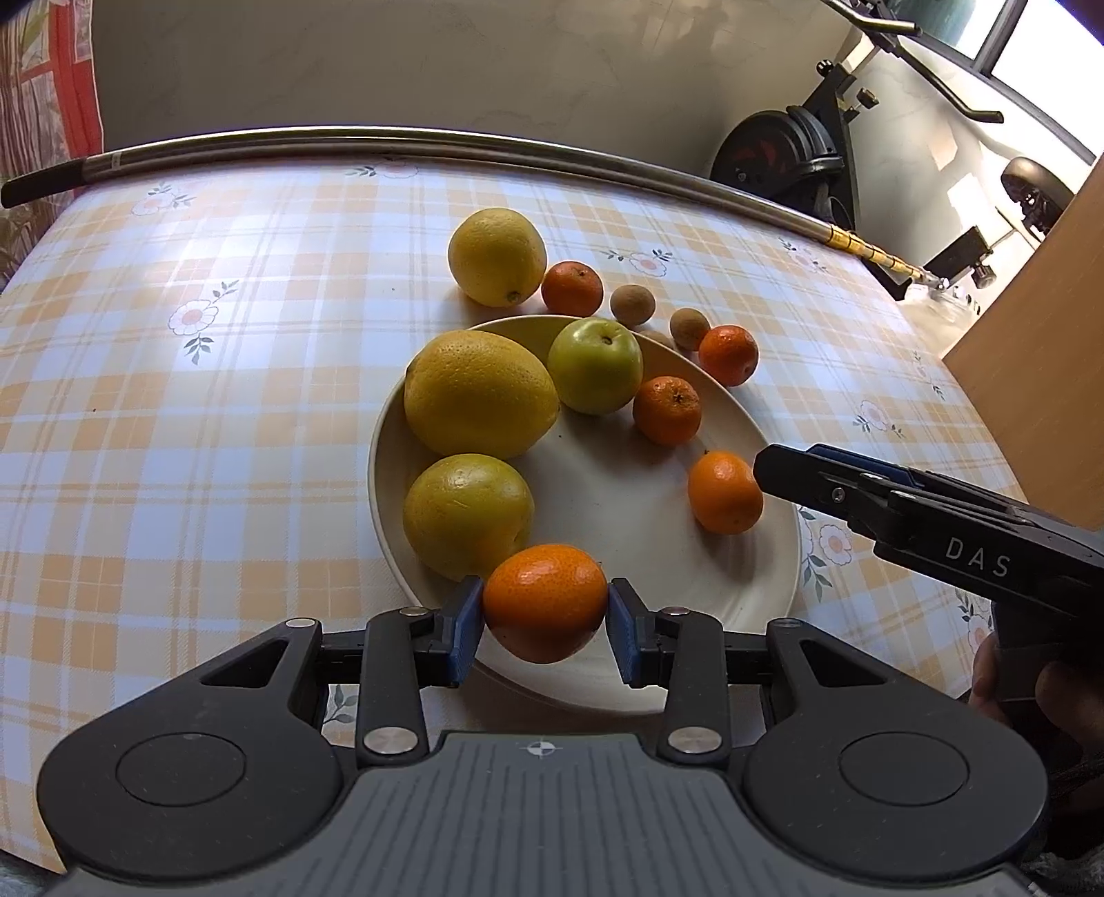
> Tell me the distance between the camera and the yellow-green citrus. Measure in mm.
around 168 mm
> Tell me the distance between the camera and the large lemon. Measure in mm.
around 191 mm
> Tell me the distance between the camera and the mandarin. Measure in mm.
around 123 mm
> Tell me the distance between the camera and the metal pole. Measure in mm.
around 385 mm
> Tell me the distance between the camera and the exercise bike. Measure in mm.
around 1015 mm
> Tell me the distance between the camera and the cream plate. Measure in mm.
around 244 mm
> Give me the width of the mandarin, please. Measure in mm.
around 30 mm
